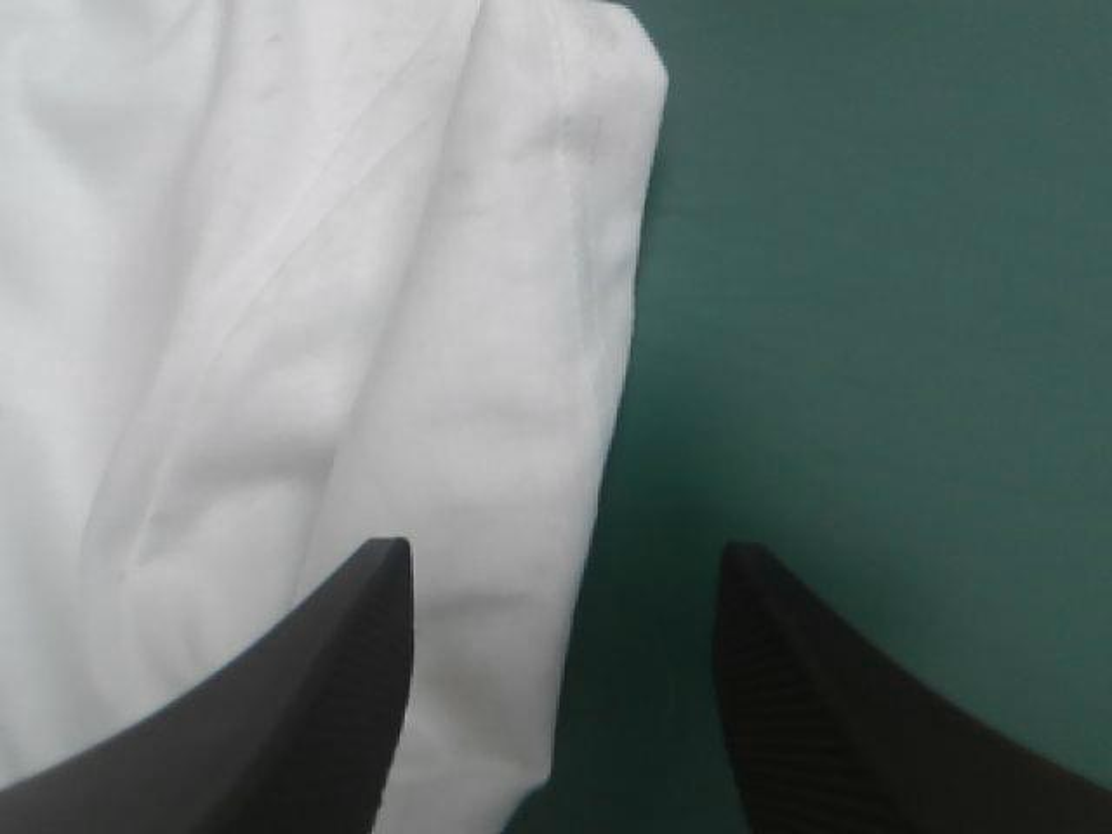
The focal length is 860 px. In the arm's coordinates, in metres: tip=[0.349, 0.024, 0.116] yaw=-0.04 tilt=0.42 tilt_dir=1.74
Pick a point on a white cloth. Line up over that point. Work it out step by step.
White cloth: pixel (318, 242)
Spot straight below the gripper: (575, 570)
Offset right in the picture ≈ -0.051 m
Offset up in the picture ≈ 0.060 m
Picture right, in the arm's axes = (cos(yaw), sin(yaw)) = (cos(-0.04), sin(-0.04)) = (0.999, -0.040)
Picture up, in the arm's axes = (-sin(yaw), cos(yaw)) = (0.040, 0.999)
Move = offset right · picture right + offset up · picture up = -0.051 · (0.999, -0.040) + 0.060 · (0.040, 0.999) = (-0.049, 0.062) m
Goal = tip + move = (0.349, 0.024) + (-0.049, 0.062) = (0.300, 0.086) m
Length of the move = √((-0.049)² + 0.062²) = 0.079 m
Lined up to begin with (within 0.02 m)? 0.079 ≥ 0.02, so no
